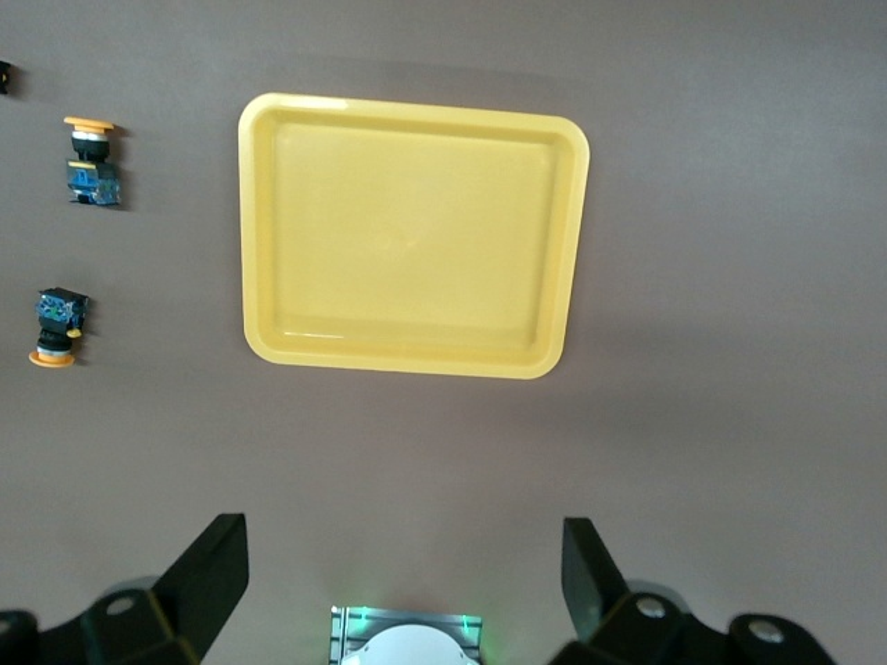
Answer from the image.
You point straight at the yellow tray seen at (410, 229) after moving 23mm left and 122mm up.
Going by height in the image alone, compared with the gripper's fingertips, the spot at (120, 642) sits lower.
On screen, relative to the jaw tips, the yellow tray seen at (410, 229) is higher.
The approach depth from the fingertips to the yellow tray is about 409mm.
